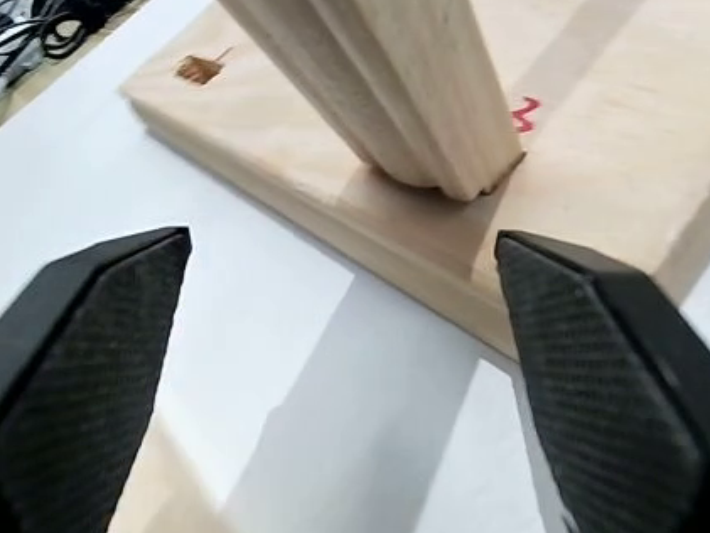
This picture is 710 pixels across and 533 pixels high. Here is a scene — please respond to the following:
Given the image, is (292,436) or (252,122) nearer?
(292,436)

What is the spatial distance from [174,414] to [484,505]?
9.0 cm

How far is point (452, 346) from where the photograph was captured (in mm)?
124

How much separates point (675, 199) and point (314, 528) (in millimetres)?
100

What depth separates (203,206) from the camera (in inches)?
8.11

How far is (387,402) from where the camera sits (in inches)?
4.86

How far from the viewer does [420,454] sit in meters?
0.113

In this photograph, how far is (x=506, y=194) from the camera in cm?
10.9

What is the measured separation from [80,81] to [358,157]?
33.4cm

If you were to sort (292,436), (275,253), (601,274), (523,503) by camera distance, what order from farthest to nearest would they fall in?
1. (275,253)
2. (292,436)
3. (523,503)
4. (601,274)

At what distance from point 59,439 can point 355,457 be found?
0.071m

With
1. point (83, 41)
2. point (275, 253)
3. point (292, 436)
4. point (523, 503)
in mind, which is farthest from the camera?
point (83, 41)

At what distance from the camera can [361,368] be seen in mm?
131

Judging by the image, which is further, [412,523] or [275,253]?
[275,253]

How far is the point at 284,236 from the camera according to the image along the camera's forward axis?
0.566ft

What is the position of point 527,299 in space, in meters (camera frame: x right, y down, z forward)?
(0.029, 0.005, 0.086)

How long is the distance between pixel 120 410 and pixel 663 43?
132mm

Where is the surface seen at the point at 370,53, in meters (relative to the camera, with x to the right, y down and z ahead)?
(0.002, -0.034, 0.079)

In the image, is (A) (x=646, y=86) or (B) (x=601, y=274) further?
(A) (x=646, y=86)

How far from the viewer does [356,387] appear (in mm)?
129

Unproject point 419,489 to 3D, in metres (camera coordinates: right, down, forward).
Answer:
(0.013, 0.046, 0.110)

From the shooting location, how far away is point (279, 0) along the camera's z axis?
76 millimetres

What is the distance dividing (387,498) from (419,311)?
44 millimetres
